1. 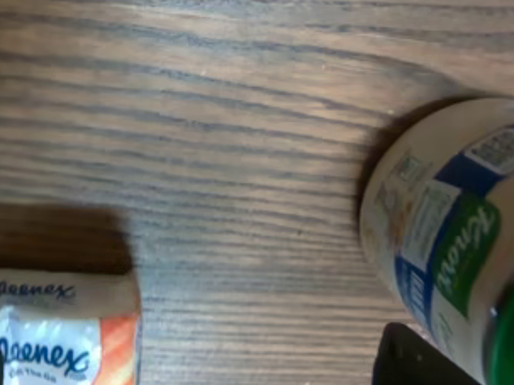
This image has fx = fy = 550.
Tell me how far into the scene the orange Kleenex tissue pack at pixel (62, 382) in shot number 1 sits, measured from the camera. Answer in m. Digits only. 0.139
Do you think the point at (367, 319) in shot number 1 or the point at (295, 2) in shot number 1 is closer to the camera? point at (295, 2) in shot number 1
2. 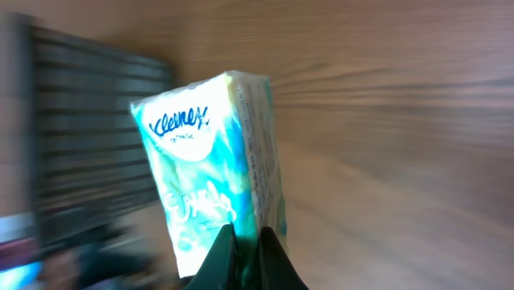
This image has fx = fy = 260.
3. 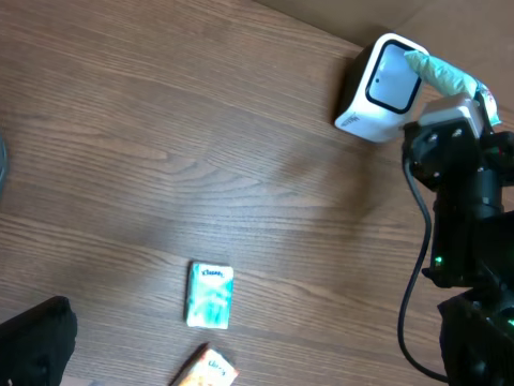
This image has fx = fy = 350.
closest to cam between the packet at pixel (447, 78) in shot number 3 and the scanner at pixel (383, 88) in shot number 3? packet
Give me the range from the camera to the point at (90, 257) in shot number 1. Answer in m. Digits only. 0.158
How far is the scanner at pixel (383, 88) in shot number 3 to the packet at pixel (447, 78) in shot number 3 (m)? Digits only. 0.084
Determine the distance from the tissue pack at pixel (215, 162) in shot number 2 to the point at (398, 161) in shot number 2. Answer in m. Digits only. 0.254
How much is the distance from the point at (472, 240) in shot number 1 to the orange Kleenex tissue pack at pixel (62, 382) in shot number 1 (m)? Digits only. 0.105
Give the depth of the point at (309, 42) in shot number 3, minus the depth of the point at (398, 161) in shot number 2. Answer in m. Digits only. 0.248
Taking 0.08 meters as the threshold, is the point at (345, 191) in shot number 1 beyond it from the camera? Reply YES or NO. YES
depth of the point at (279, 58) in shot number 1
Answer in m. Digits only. 0.150
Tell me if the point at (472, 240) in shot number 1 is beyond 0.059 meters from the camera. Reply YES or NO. YES
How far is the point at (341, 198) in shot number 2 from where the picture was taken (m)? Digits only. 0.321
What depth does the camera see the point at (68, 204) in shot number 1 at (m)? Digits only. 0.149
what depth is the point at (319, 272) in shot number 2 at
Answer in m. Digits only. 0.345
